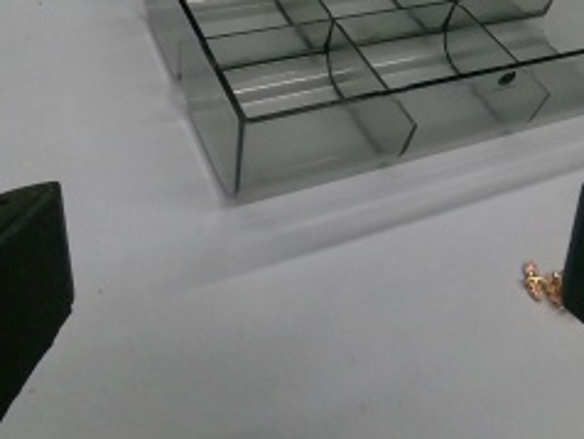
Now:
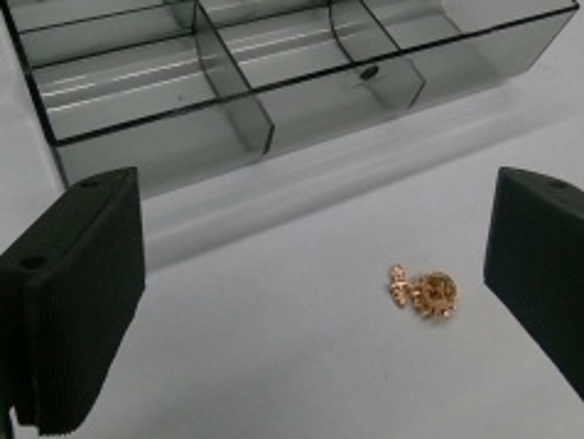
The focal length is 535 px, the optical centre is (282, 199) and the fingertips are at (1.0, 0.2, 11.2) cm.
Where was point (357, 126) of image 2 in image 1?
[476, 138]
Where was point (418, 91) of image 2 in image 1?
[540, 104]
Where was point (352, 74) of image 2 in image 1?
[487, 80]
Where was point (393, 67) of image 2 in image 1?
[523, 77]
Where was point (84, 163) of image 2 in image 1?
[260, 144]
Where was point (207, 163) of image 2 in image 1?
[344, 162]
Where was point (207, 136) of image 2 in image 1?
[343, 137]
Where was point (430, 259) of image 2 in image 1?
[558, 258]
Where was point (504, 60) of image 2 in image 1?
out of view
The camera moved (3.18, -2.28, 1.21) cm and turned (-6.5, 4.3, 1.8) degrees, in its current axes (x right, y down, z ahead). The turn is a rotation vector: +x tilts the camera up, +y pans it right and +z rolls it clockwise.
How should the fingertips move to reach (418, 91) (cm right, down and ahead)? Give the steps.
Match in image 1: (540, 104)
Lens distortion: small
Without the rotation = (540, 104) rotated by (6.5, -4.3, -1.8) degrees = (494, 37)
Parallax in x = 494 - 418 = 76 px
Pixels from centre = 494 - 282 = 212 px
Depth = (focal length · move right - pixels from centre · move ahead) / parallax = (535 · 3.18 - 212 · 1.21) / 76 = (1701.3 - 256.52) / 76 = 1444.78 / 76 = 19.0 cm
Right of the camera = (x - centre x) · depth / focal length = (418 - 282) · 19.0 / 535 = 4.8 cm
Down from the camera = (y - centre y) · depth / focal length = (91 - 199) · 19.0 / 535 = -3.8 cm
Offset = (right, down, depth) - fingertips = (4.8, -3.8, 19.0) - (1.0, 0.2, 11.2) = (3.8, -4.0, 7.8) cm
If I closed now, would that point be between the fingertips? no
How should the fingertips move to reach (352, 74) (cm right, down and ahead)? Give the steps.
Match in image 1: (487, 80)
Lens distortion: small
Without the rotation = (487, 80) rotated by (6.5, -4.3, -1.8) degrees = (443, 12)
Parallax in x = 443 - 352 = 91 px
Pixels from centre = 443 - 282 = 161 px
Depth = (focal length · move right - pixels from centre · move ahead) / parallax = (535 · 3.18 - 161 · 1.21) / 91 = (1701.3 - 194.81) / 91 = 1506.49 / 91 = 16.6 cm
Right of the camera = (x - centre x) · depth / focal length = (352 - 282) · 16.6 / 535 = 2.2 cm
Down from the camera = (y - centre y) · depth / focal length = (74 - 199) · 16.6 / 535 = -3.9 cm
Offset = (right, down, depth) - fingertips = (2.2, -3.9, 16.6) - (1.0, 0.2, 11.2) = (1.2, -4.1, 5.4) cm
If I closed now, would that point be between the fingertips? no
